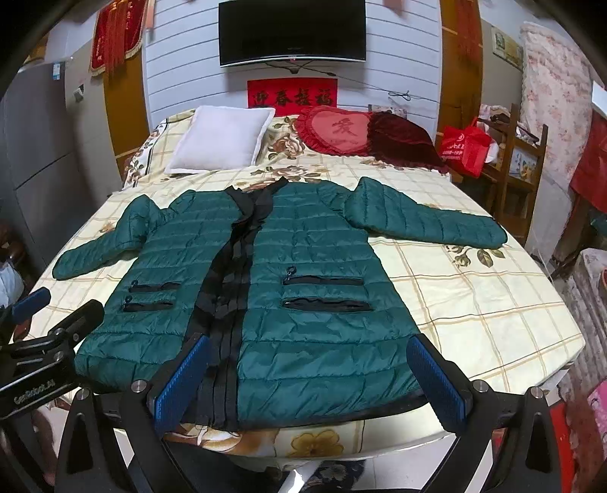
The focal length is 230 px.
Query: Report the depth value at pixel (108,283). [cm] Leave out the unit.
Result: 35.4
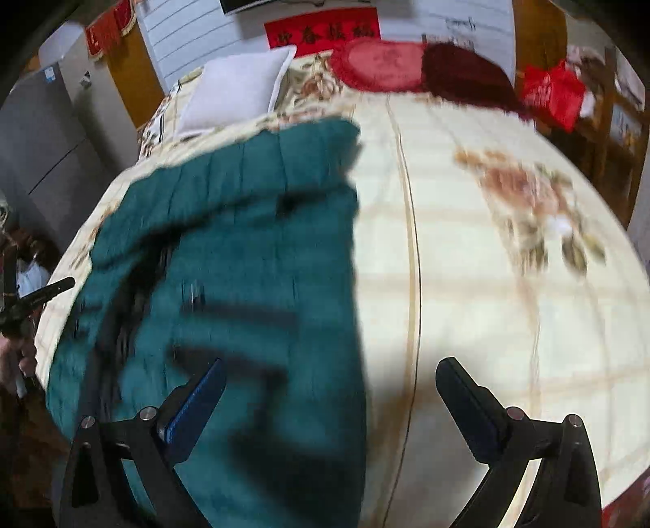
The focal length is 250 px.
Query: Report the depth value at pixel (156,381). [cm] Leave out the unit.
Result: 14.9
